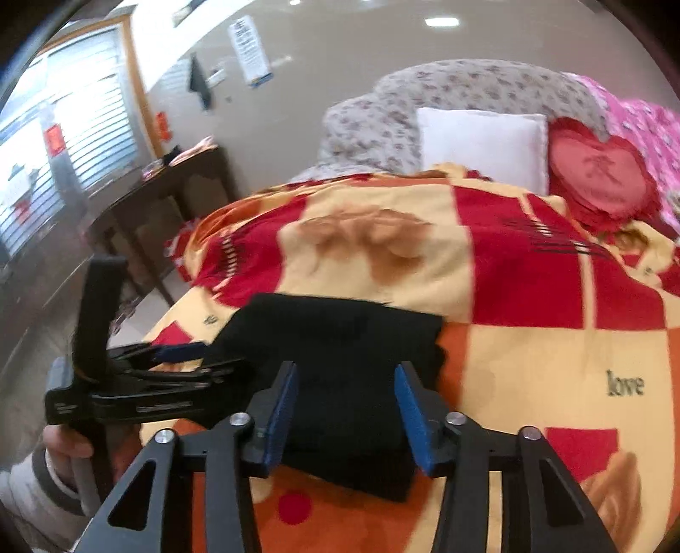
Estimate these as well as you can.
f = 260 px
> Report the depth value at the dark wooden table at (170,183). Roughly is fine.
122 centimeters
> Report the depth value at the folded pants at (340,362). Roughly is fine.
19 centimeters
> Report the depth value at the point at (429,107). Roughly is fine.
64 centimeters
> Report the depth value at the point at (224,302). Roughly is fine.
37 centimeters
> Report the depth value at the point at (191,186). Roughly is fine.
173 centimeters
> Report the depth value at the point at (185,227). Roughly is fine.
158 centimeters
